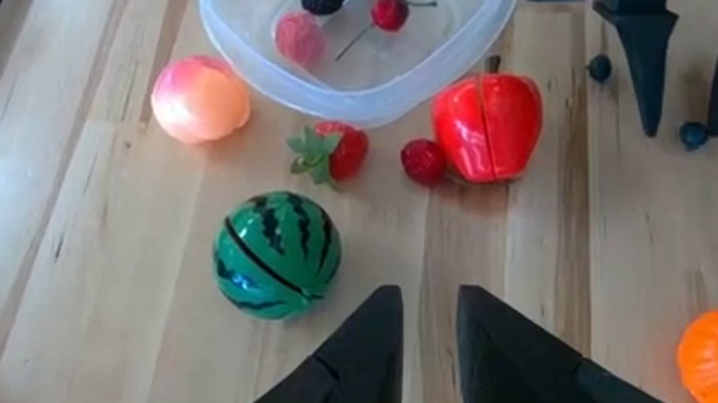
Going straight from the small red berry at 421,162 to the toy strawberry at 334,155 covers 4.7 cm.
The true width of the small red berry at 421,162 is 2.3 cm.
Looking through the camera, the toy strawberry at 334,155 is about 30.6 cm away.
